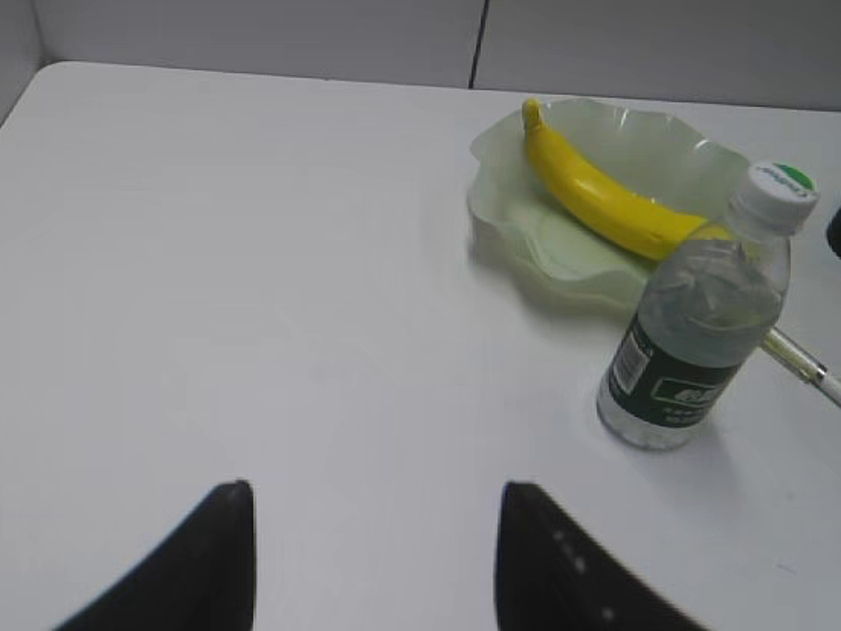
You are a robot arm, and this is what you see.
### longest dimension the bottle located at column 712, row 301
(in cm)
Around 16.6 cm long.

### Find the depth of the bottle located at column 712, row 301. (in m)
The depth is 0.353 m.

